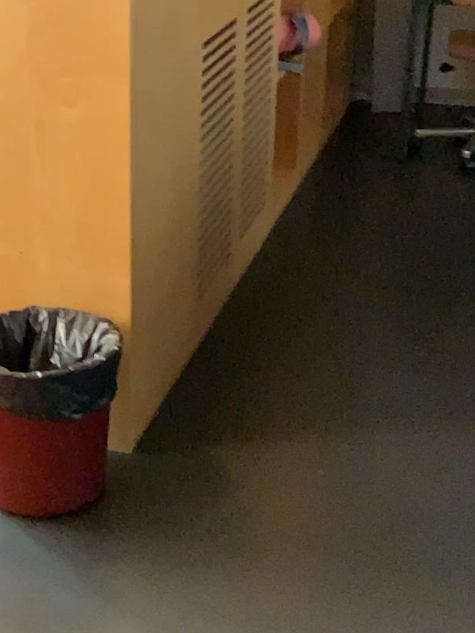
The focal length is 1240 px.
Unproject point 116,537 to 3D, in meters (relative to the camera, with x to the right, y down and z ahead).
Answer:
(-0.26, 0.48, 2.71)

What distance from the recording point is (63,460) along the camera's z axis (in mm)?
2725

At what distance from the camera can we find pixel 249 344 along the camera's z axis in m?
3.63

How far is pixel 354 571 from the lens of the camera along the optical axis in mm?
2628

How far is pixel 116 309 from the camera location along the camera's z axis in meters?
2.89

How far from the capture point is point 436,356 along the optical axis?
3.60 m

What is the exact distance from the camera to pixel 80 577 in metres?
2.56

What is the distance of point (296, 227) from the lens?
14.9ft

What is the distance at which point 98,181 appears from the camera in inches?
110

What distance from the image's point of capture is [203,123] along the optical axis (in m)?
3.47
